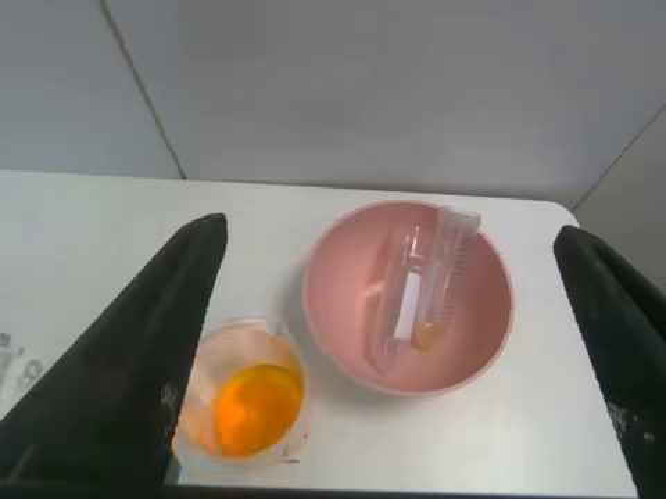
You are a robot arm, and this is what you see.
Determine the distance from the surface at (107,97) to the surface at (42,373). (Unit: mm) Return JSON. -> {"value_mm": 223}
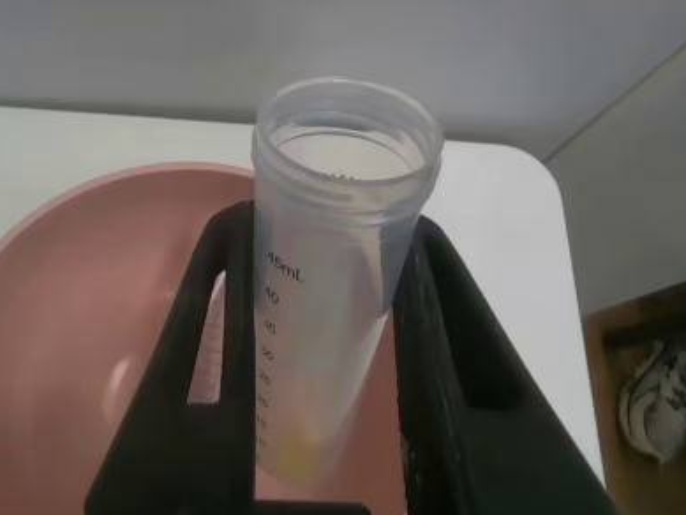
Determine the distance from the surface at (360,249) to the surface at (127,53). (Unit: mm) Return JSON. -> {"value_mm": 175}
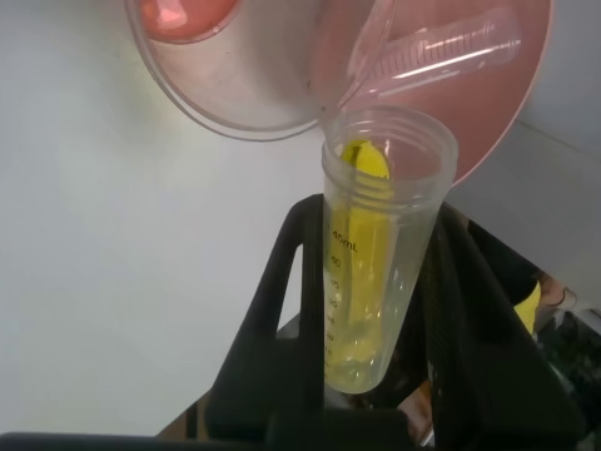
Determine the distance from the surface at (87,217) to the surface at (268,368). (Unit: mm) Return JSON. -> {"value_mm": 192}
